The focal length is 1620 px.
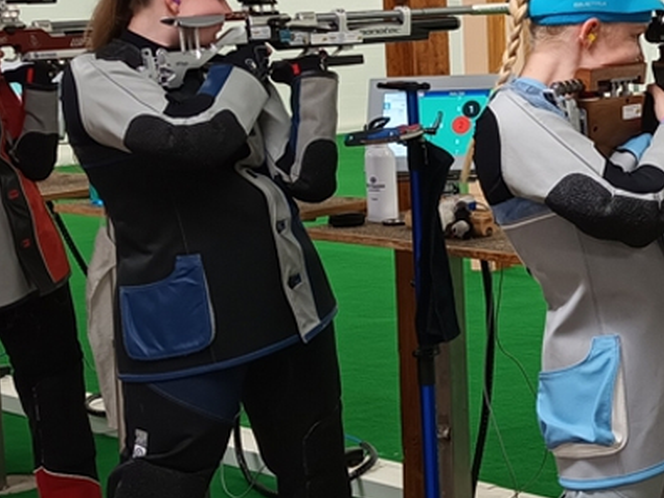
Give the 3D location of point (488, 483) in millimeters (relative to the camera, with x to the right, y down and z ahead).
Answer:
(499, 749, 5182)

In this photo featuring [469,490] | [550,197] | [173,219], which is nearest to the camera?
[550,197]

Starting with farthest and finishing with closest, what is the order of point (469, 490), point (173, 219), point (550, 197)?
point (469, 490)
point (173, 219)
point (550, 197)

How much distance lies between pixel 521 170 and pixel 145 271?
1.16m

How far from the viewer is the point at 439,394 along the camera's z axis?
4.05 m

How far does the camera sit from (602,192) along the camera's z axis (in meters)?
2.60

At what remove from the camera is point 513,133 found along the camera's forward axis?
8.84 feet

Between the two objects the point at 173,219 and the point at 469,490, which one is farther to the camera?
the point at 469,490

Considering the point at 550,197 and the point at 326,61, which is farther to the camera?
the point at 326,61

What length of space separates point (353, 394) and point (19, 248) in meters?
2.44

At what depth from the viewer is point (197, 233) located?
11.7 feet

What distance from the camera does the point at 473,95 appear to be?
4.65m

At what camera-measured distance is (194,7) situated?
140 inches

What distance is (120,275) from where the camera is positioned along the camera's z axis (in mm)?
3629

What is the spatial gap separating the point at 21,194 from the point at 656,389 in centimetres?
224

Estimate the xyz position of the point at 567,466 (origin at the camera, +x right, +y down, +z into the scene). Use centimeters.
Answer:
(41, 38, 282)

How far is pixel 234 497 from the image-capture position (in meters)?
5.46

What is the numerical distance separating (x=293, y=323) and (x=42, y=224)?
3.53 feet

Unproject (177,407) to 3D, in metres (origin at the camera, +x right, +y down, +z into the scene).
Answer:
(-0.32, 0.34, 3.59)

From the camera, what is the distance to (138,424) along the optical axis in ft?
12.0

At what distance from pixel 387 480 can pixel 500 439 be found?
405 mm

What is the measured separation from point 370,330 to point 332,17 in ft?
13.6
